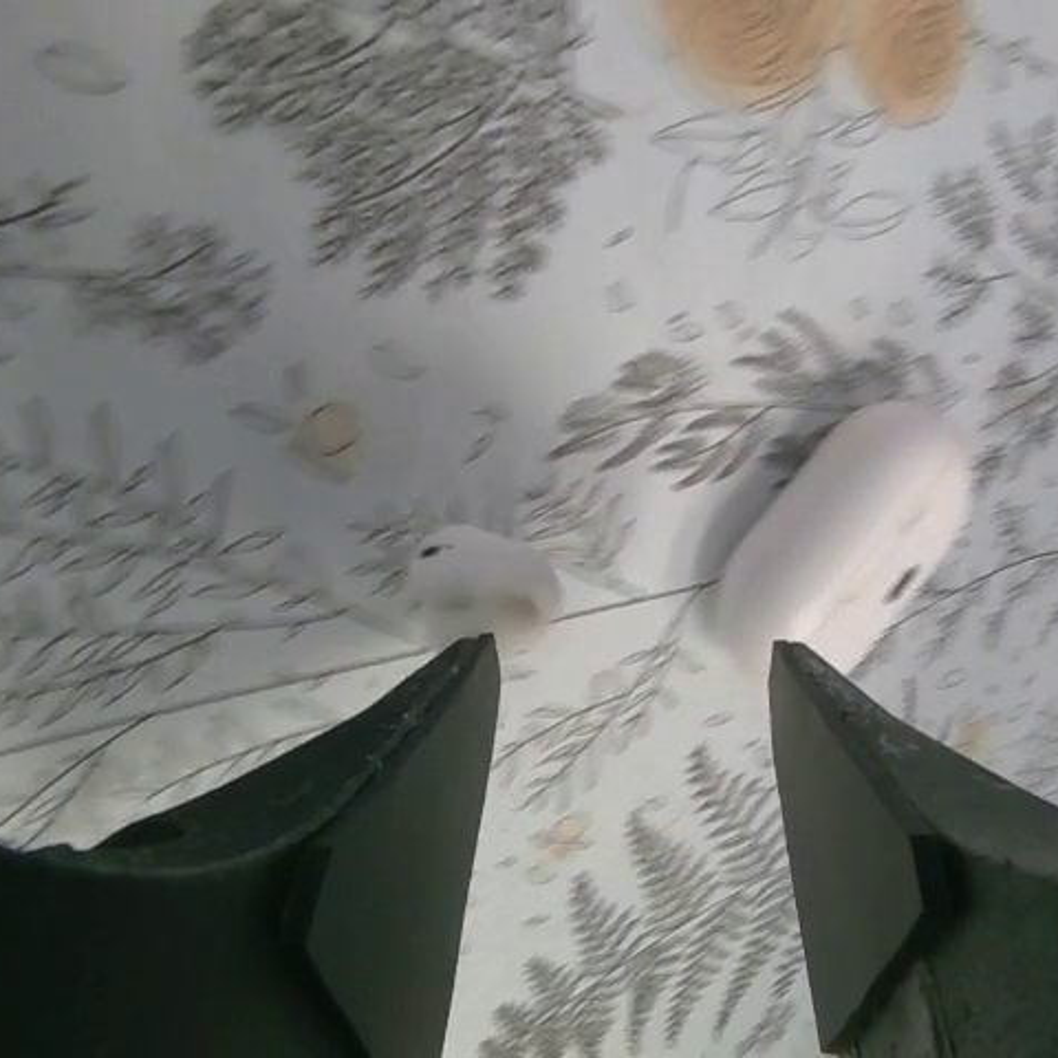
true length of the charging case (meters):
0.063
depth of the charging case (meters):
0.182
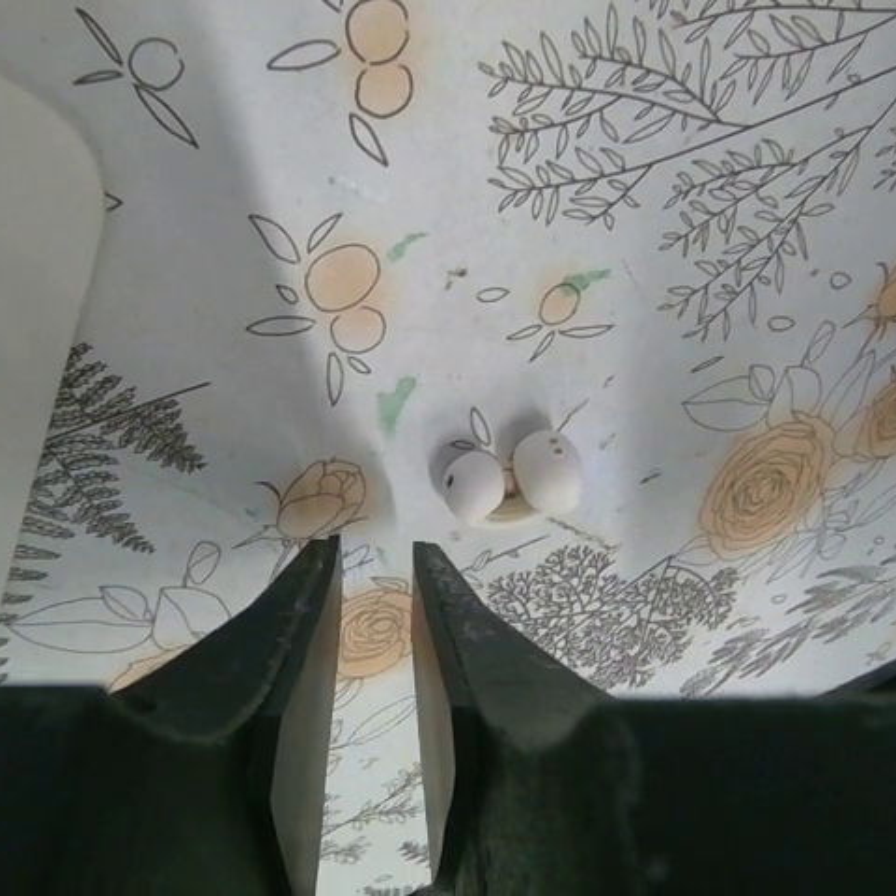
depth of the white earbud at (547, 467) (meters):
0.157
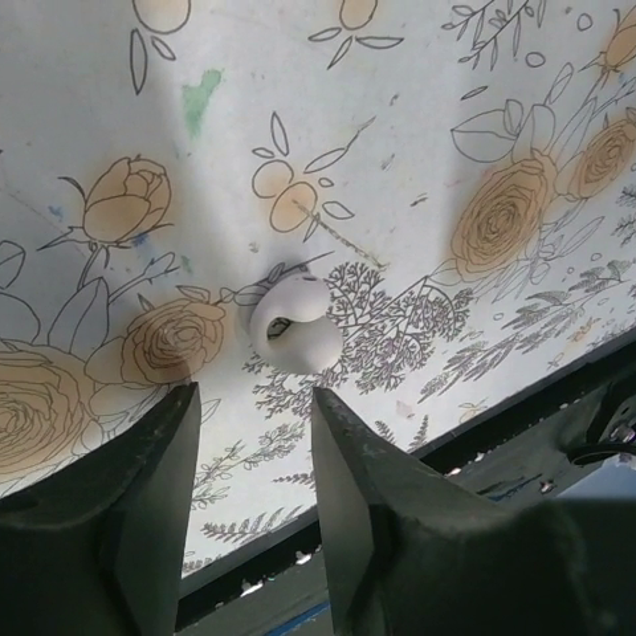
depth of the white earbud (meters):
0.149
